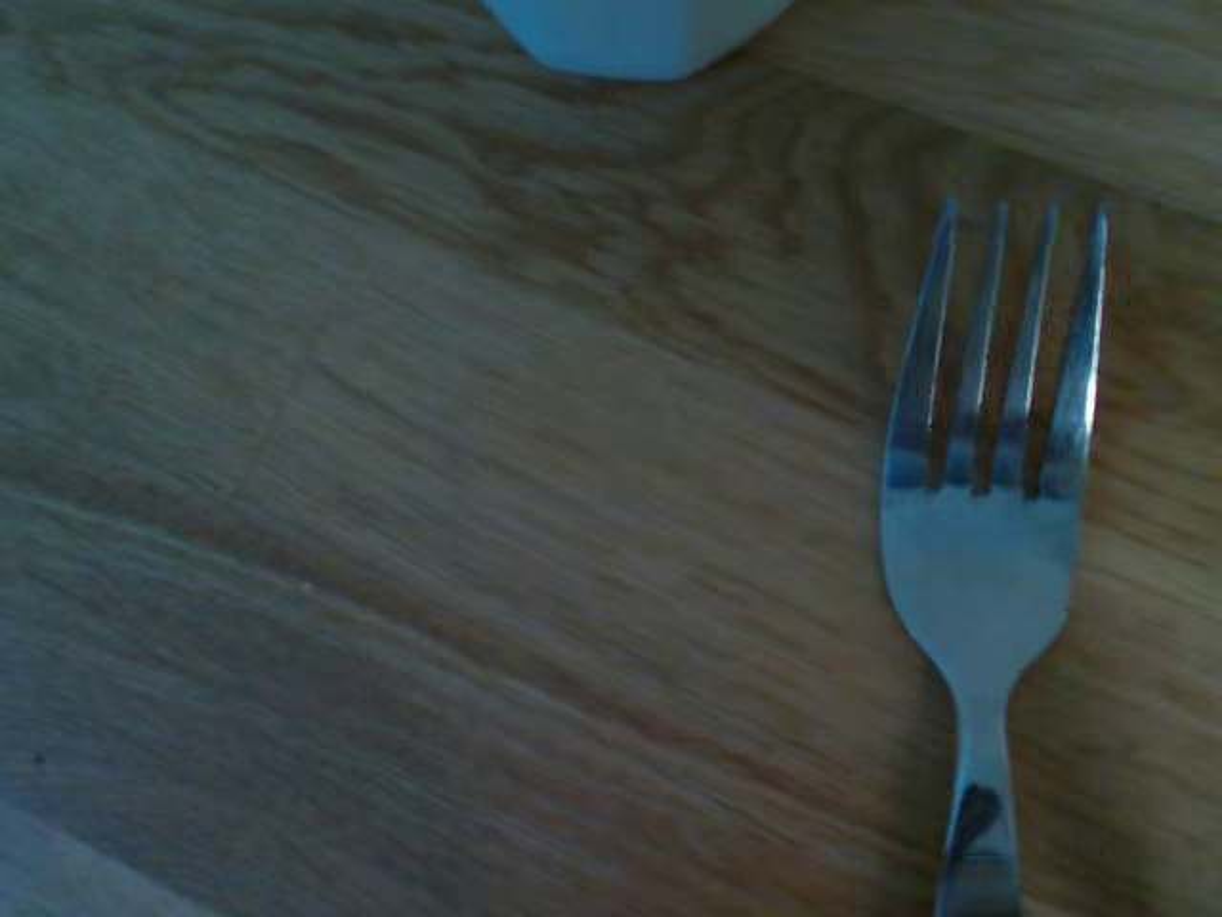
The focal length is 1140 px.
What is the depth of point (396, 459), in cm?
18.8
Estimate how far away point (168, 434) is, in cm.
19.2
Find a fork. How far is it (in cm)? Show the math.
Location: (978, 562)
Endpoints: (882, 547), (1072, 569)
Size in pixels = √((1072 − 882)² + (569 − 547)²) = 191 px
True size ≈ 2.8 cm
Distance = focal length × true size ÷ size in pixels = 1140 × 2.8 ÷ 191 = 16.7 cm
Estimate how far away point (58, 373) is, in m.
0.196
